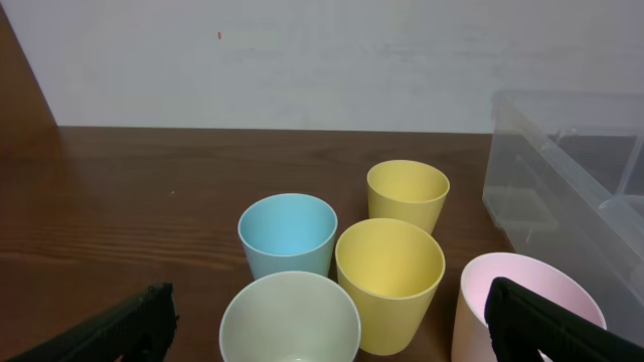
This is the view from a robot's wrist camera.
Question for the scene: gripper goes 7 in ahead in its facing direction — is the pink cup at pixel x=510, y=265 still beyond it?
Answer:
No.
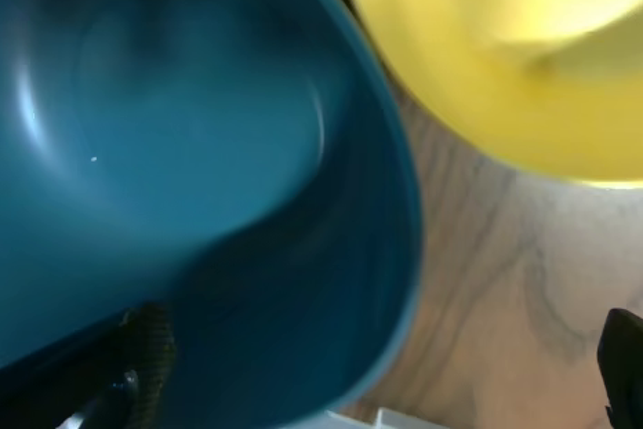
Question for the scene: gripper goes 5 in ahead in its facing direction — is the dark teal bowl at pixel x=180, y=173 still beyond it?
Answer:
No.
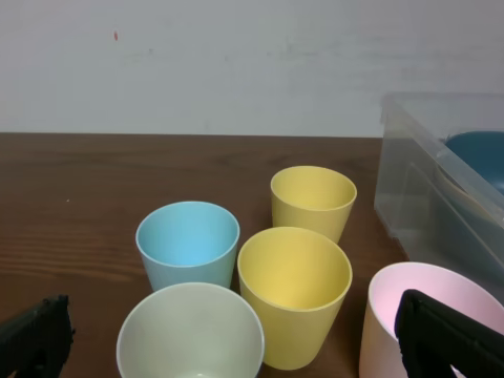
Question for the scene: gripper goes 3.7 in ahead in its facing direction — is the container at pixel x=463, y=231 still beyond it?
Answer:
Yes.
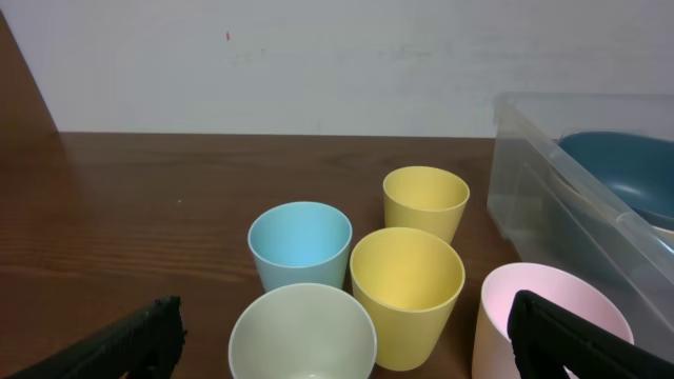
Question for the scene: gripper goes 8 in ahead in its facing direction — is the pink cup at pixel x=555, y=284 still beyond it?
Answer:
No.
